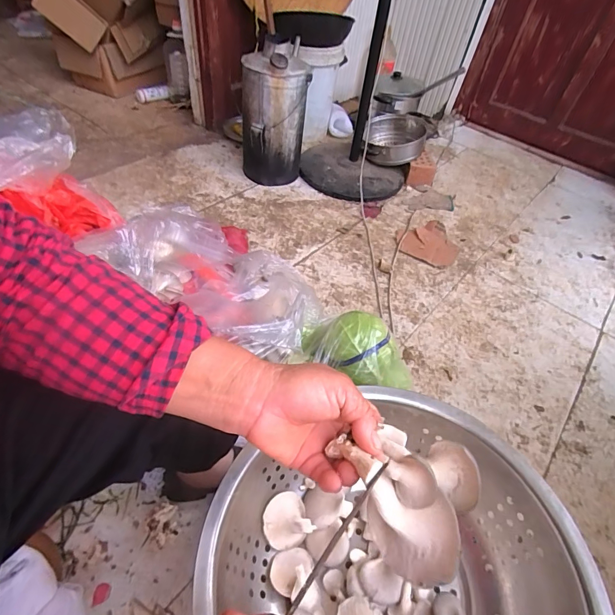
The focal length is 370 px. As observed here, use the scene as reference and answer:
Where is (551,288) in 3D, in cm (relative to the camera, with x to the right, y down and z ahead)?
(74.2, -5.8, 113.7)

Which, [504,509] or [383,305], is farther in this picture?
[383,305]

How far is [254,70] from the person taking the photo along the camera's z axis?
1.07 m

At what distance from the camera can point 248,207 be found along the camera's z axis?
125.2 cm

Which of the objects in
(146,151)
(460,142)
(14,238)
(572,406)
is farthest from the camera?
(460,142)

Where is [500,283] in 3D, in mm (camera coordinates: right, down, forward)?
(585, -74, 1133)

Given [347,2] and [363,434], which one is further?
[347,2]

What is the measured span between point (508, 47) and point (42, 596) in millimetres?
2139

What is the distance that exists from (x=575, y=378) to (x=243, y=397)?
97.0 cm

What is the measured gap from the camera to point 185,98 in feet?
5.14

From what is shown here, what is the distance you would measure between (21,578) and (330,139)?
1632 mm

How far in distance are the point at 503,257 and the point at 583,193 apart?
61.2 cm

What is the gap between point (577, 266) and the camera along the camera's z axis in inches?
47.51

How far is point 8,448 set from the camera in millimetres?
323

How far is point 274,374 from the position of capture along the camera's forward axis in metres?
0.28

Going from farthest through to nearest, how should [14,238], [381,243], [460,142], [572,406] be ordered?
1. [460,142]
2. [381,243]
3. [572,406]
4. [14,238]

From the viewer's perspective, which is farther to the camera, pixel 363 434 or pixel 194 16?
pixel 194 16

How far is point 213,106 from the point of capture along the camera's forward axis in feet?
4.62

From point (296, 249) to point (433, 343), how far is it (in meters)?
0.48

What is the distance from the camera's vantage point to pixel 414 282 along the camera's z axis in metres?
1.10

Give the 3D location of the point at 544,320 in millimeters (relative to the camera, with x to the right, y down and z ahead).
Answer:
(662, 38, 1044)

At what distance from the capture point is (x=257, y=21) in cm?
125.4

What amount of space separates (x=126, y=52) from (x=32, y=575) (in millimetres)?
1774
